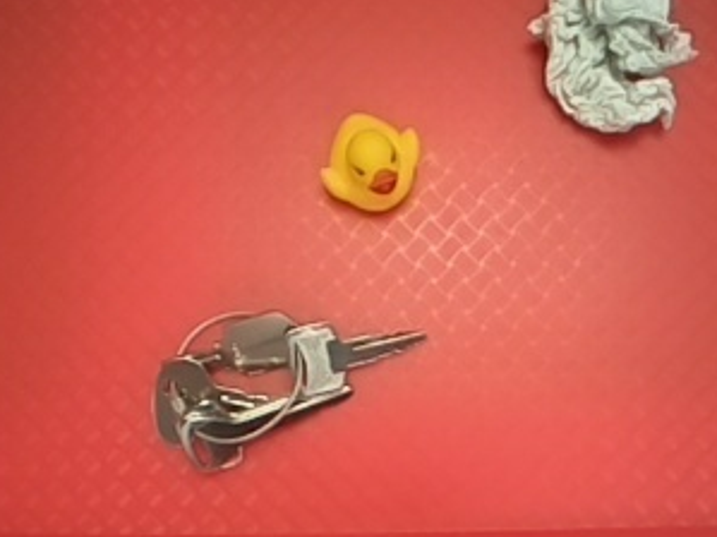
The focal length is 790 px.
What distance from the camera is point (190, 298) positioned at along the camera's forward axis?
0.990ft

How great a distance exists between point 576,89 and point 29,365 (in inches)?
8.90

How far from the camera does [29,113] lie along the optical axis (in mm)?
323

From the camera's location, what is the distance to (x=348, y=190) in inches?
11.52

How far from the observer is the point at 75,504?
0.948 ft

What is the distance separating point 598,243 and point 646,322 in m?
0.035

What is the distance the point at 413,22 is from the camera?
31.8 cm

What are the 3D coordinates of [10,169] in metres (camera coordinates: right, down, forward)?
(-0.134, -0.038, 0.319)

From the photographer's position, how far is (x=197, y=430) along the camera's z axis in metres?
0.285

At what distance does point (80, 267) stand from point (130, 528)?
100 millimetres

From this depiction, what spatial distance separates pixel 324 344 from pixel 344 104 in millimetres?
93

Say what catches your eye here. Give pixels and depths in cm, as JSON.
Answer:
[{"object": "tray", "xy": [61, 519], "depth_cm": 28.8}]

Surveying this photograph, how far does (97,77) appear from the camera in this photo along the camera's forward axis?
1.062 feet

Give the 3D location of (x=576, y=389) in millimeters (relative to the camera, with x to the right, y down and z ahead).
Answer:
(80, 43, 283)

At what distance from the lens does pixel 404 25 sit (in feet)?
1.044
